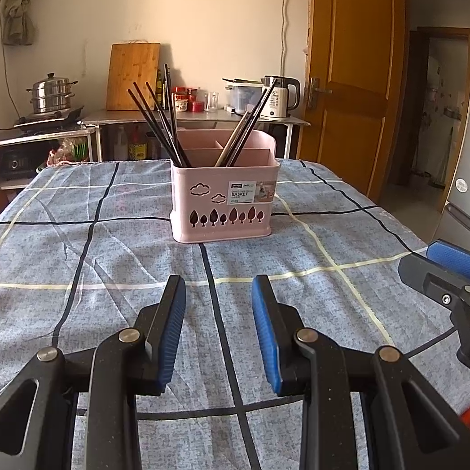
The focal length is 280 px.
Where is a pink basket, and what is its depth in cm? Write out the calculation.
Location: (217, 204)
Opposite edges: (171, 186), (275, 187)
Apparent size = sqrt((275 - 171)^2 + (187 - 186)^2) = 104 px
True size ≈ 14.4 cm
Depth = focal length * true size / apparent size = 280 * 14.4 / 104 = 38.8 cm
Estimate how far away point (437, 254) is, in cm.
14.3
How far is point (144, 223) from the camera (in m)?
0.421
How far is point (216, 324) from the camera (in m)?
0.261
